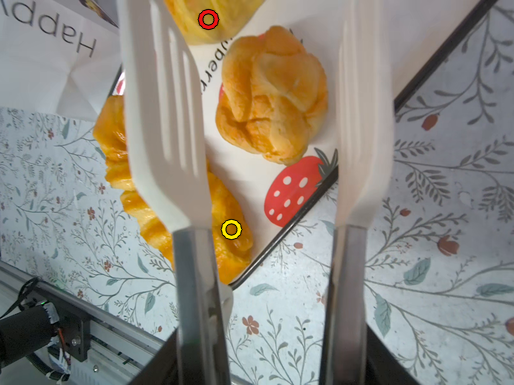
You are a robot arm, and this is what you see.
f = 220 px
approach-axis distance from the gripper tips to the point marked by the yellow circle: 3.2 inches
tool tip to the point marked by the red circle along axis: 6.2 inches
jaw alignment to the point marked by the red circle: 2.1 inches to the left, 4.9 inches up
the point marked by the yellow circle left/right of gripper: left
